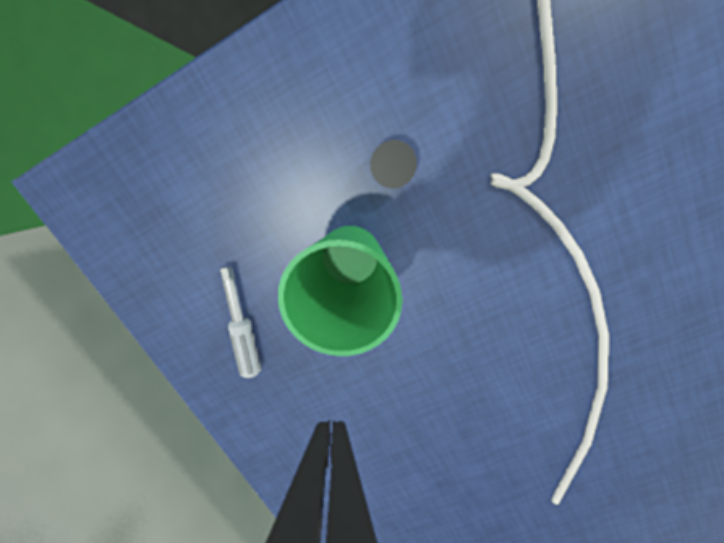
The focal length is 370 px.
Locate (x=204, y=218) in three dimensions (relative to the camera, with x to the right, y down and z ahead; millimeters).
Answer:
(-122, -41, 286)

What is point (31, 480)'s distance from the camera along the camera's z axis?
1.156 feet

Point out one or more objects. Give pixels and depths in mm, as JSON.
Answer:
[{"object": "cup", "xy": [340, 294], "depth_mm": 276}, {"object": "screwdriver", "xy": [240, 328], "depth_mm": 295}, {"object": "cap", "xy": [392, 164], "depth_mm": 248}]

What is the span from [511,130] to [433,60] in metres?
0.07

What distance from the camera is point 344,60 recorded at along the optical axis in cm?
25.2

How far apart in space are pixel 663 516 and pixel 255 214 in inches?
18.99

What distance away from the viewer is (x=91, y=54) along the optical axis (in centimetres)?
105.0

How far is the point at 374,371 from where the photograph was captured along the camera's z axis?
0.32 meters

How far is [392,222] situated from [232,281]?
0.434 feet

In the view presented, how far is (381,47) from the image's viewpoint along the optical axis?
0.816 ft

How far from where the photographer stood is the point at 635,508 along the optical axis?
362mm

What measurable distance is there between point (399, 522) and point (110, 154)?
42.6cm

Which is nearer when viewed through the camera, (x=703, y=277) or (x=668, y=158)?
(x=668, y=158)

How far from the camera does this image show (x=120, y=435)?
45.6 centimetres

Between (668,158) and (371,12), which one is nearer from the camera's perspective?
(371,12)

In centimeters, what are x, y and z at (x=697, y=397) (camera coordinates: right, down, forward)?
(28.9, 11.0, 32.2)

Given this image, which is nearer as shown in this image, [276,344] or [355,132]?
[355,132]

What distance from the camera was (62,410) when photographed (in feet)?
1.34
